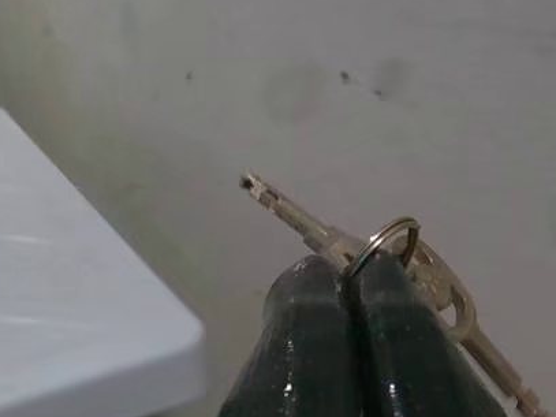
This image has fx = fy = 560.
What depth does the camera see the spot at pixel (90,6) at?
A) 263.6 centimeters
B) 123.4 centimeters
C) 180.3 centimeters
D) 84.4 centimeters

D) 84.4 centimeters

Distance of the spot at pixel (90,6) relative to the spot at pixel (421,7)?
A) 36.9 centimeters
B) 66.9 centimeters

B) 66.9 centimeters

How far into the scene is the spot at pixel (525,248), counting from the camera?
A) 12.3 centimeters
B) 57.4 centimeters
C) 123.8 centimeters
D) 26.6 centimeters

D) 26.6 centimeters

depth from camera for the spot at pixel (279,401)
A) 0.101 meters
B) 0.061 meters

B) 0.061 meters

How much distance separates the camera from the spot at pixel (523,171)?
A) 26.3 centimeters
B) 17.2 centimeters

A) 26.3 centimeters

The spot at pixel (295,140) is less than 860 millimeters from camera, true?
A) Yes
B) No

A) Yes

